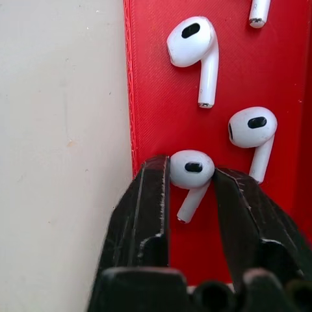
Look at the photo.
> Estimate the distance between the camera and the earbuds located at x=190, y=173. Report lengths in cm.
9.0 cm
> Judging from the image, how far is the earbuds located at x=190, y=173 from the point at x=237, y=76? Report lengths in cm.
4.2 cm
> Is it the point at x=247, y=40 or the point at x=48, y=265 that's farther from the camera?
the point at x=48, y=265
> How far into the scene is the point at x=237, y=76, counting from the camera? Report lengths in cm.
9.7 cm
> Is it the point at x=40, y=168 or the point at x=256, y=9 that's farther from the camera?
the point at x=40, y=168
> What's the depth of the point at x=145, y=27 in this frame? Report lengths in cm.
9.4 cm
